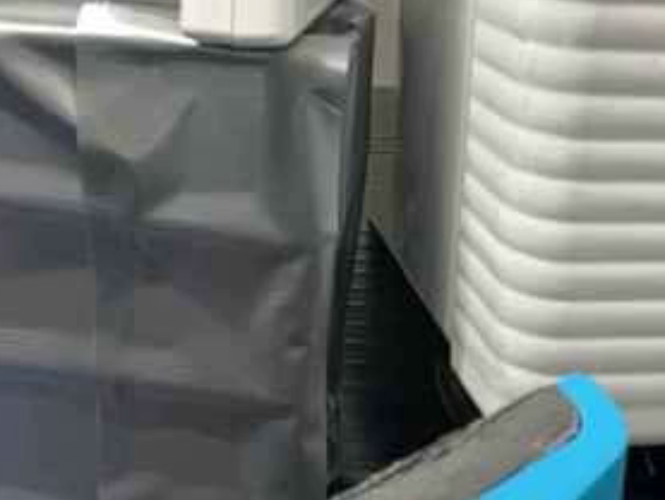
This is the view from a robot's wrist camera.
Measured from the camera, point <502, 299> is 7.7 inches away.
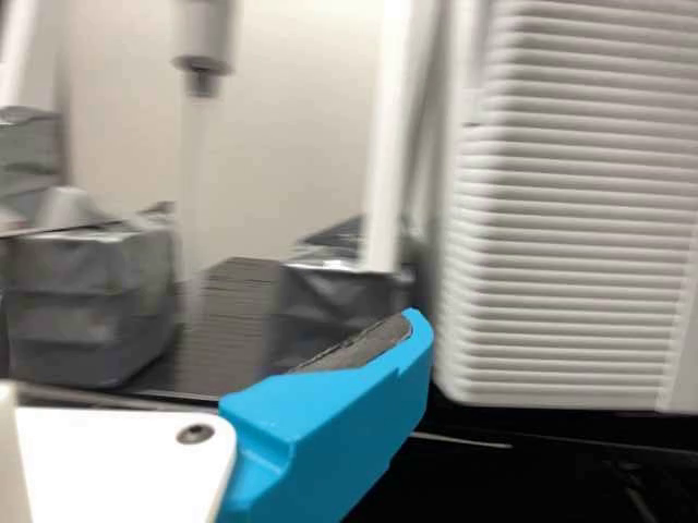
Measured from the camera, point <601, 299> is 10.5 inches away.
